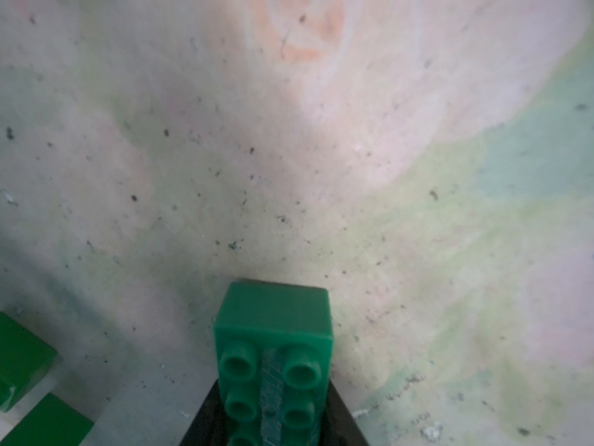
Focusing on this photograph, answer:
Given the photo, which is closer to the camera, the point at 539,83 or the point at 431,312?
the point at 539,83

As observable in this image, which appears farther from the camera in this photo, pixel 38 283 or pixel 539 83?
pixel 38 283

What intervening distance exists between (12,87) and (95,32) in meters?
0.032

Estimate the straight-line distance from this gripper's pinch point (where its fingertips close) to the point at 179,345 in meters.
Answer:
0.039

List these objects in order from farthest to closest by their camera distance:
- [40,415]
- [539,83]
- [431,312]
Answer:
[40,415] → [431,312] → [539,83]

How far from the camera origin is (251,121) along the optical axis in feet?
0.202

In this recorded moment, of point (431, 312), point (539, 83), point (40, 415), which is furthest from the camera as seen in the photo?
point (40, 415)

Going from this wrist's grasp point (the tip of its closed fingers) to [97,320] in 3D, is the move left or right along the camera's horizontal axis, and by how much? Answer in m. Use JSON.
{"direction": "left", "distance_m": 0.073}

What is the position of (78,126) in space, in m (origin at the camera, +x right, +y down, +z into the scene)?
(-0.061, -0.025, 0.066)

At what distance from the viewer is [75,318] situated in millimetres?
94

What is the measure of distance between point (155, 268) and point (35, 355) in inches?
3.10

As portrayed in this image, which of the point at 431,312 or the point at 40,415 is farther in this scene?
the point at 40,415

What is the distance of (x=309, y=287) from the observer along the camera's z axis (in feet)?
0.252

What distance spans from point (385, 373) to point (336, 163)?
0.069 m

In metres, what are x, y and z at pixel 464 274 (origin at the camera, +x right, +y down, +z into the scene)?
(0.044, 0.013, 0.071)

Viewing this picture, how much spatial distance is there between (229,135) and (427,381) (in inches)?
3.76

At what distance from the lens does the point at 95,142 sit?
0.067m

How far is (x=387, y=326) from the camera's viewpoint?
0.079 meters

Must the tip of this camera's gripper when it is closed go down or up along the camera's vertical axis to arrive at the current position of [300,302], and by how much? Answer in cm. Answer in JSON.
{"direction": "up", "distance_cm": 3.5}

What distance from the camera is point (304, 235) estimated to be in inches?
2.80

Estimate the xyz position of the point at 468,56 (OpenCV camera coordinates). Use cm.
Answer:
(3.3, -3.0, 5.5)

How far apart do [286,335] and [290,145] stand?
0.044m

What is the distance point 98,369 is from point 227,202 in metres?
0.108

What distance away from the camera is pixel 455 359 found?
82mm

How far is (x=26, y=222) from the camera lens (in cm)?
7.9

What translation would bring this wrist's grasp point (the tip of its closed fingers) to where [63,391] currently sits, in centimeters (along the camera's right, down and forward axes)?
(-11.6, 2.8, 2.5)

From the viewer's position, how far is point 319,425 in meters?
0.077
